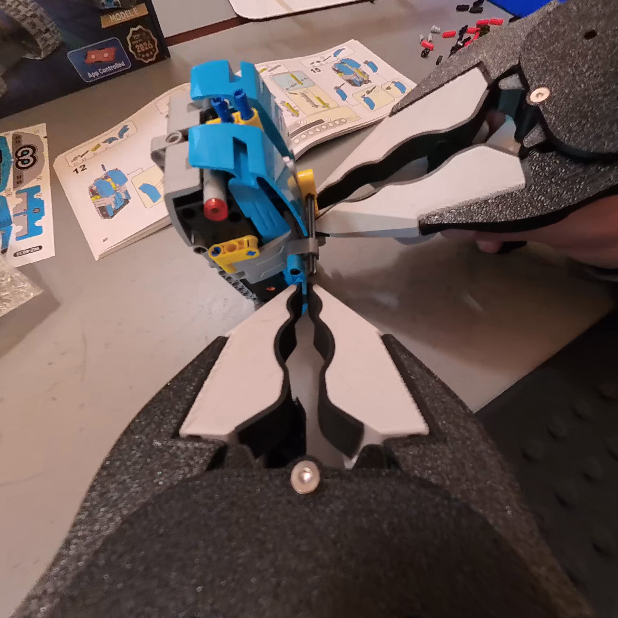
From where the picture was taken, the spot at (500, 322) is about 7.7 inches away.
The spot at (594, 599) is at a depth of 4.9 inches.
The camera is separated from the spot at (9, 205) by 9.0 inches.
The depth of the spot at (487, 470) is 2.2 inches.
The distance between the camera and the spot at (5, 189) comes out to 9.3 inches.
